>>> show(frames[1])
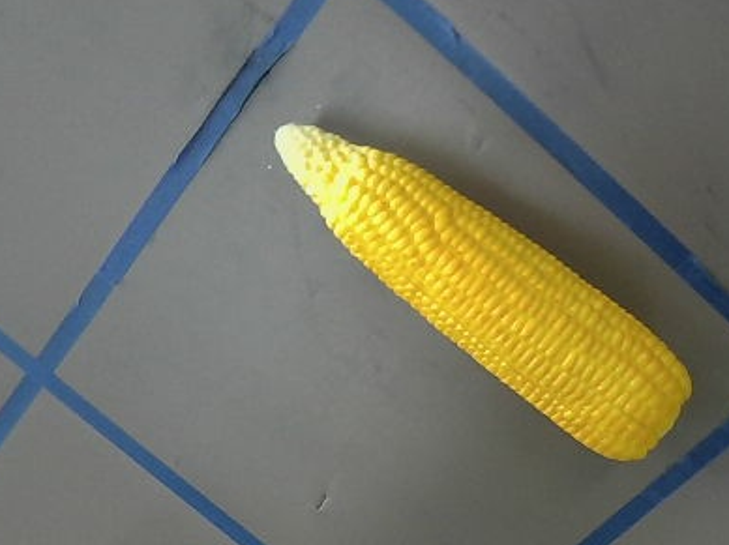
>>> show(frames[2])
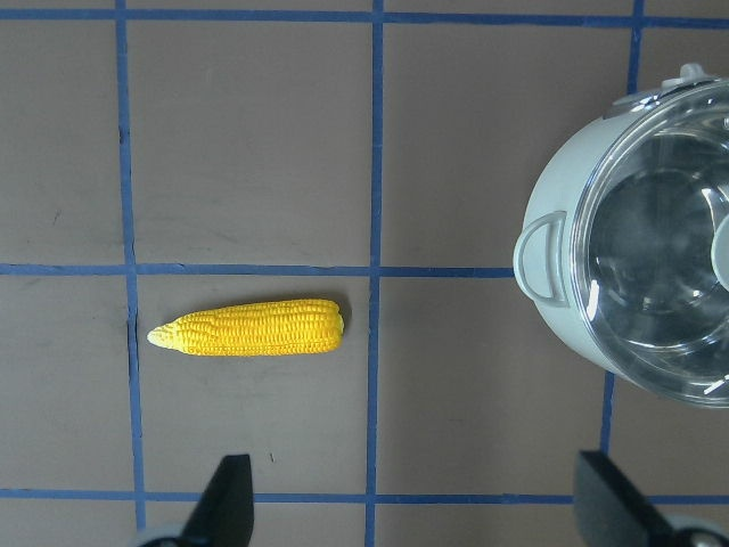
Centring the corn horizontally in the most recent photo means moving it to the right.
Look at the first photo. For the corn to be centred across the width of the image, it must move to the left.
